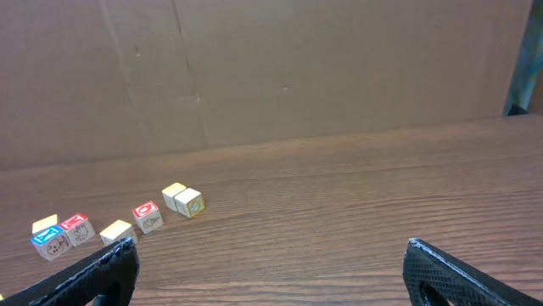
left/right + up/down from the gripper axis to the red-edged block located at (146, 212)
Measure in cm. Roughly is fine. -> Move the gripper 18 centimeters left and 17 centimeters down.
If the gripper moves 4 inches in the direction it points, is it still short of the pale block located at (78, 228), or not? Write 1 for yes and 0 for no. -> 1
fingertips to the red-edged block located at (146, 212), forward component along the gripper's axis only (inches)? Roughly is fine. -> 10 inches.
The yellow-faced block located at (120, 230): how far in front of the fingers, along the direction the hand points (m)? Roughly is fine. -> Approximately 0.21 meters.
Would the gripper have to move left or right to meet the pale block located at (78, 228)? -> Going by the photo, left.
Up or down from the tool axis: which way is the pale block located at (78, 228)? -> In gripper coordinates, the vertical direction toward the pale block located at (78, 228) is down.
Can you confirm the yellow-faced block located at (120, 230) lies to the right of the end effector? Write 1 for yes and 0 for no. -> 0
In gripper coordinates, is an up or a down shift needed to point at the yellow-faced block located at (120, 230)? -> Go down.
